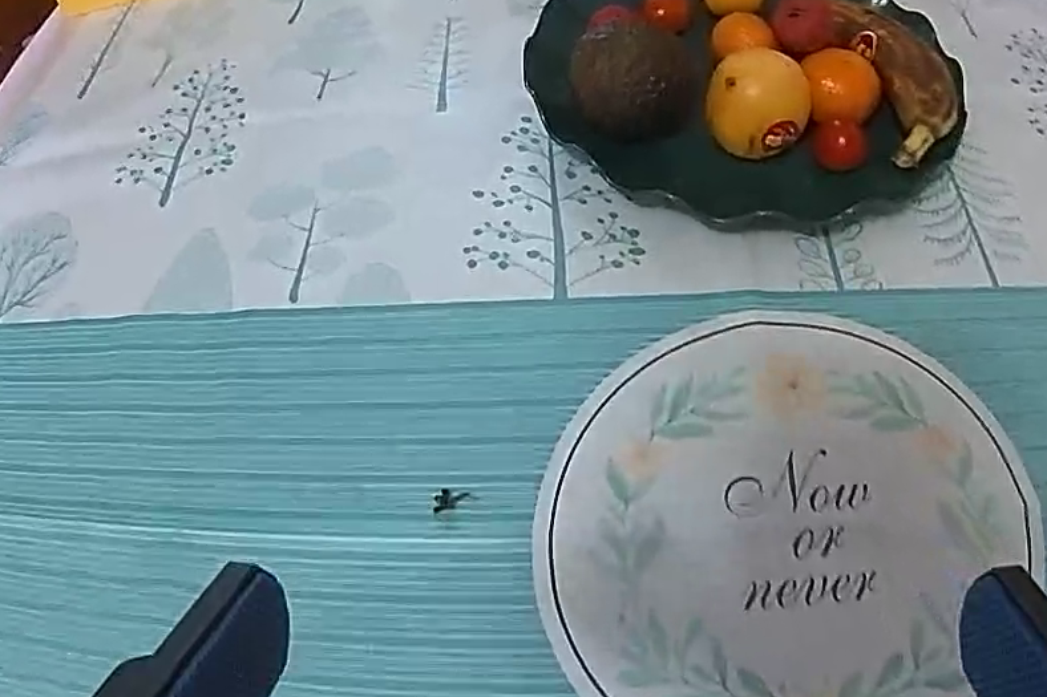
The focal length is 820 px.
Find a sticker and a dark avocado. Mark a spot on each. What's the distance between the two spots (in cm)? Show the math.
Sticker: pixel (779, 137), depth ≈ 38.0 cm
Dark avocado: pixel (630, 82), depth ≈ 36.9 cm
Difference in the image plane ≈ 7.5 cm
Depth difference = 38.0 - 36.9 = 1.1 cm
Distance = √(difference in the image plane² + depth difference²) = √(7.5² + 1.1²) = 7.6 cm
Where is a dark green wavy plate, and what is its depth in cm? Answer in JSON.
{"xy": [700, 189], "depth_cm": 38.9}
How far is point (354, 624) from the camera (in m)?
0.285
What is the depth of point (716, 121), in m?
0.384
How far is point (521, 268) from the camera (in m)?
0.374
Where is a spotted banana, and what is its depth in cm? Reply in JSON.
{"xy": [913, 76], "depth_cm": 38.5}
